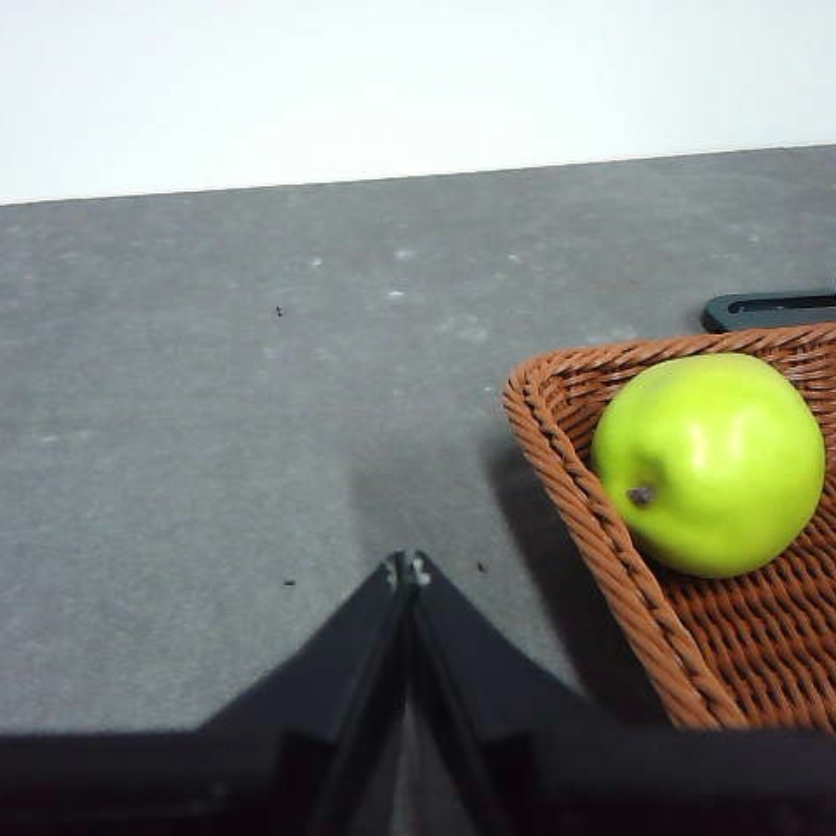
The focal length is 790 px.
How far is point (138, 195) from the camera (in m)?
0.699
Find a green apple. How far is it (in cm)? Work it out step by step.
Pixel: (709, 443)
Edge pixels: (656, 364), (771, 558)
Span in pixels = sqrt((771 - 656)^2 + (558 - 364)^2) = 226 px
Real span: about 7.2 cm
Distance from the camera = focal length * real span / span in pixels = 790 * 7.2 / 226 = 25.2 cm
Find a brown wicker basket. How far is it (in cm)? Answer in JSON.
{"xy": [829, 640], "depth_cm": 25.4}
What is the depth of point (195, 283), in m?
0.538
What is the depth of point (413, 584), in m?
0.117
